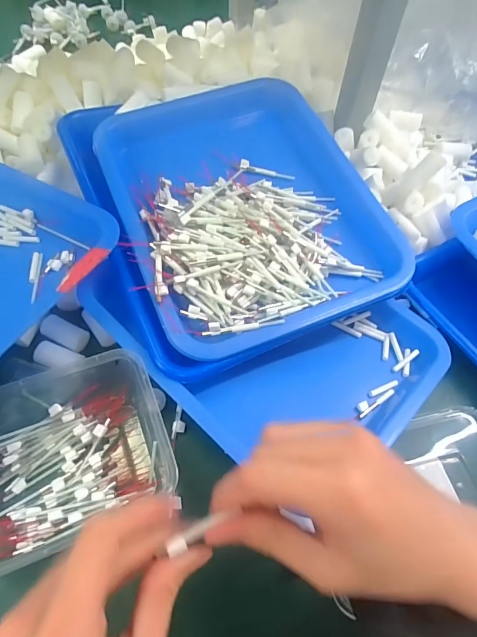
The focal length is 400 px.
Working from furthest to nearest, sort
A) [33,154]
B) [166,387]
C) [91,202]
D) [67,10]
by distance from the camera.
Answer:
[67,10] > [33,154] > [91,202] > [166,387]

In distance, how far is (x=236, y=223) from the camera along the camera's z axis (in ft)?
1.12

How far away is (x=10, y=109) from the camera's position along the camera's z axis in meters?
0.44

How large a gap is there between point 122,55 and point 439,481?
547 mm

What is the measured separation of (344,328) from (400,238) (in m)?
0.10

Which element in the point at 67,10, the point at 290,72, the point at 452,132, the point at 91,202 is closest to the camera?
the point at 91,202

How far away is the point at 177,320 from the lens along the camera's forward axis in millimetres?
311

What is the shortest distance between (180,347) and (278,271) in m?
0.10

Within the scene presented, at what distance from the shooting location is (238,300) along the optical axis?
33.1 cm

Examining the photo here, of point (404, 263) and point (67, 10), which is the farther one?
point (67, 10)

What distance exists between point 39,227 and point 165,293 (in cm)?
15.0

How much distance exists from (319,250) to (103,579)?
0.28 meters

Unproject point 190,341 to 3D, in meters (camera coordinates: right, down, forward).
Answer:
(-0.037, 0.018, 0.305)

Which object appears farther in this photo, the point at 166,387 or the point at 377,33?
the point at 377,33

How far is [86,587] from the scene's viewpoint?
14.1 cm

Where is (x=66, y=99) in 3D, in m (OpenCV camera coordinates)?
(-0.194, -0.246, 0.448)

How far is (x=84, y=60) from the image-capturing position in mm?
453

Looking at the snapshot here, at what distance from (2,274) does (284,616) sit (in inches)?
13.32

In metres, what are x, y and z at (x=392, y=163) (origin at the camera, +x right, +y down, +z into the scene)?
(0.170, -0.171, 0.438)

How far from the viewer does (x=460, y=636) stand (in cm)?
19.4

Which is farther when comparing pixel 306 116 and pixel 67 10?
pixel 67 10

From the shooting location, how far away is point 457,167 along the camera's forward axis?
1.701 feet

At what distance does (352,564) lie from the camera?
16.7 cm
